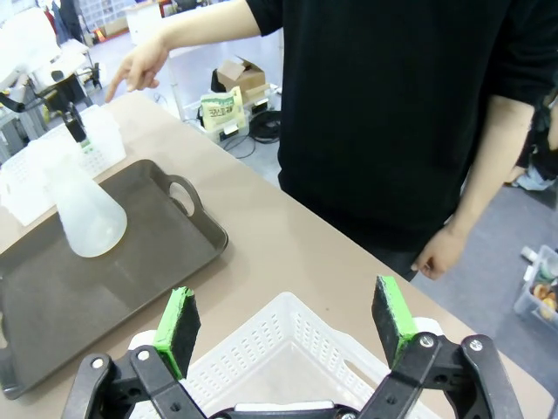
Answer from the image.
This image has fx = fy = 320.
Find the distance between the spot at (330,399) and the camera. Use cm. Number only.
27.3

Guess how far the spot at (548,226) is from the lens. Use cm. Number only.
142.8

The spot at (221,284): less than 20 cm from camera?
no

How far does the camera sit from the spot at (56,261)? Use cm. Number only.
41.4

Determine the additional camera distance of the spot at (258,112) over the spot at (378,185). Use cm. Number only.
182.9

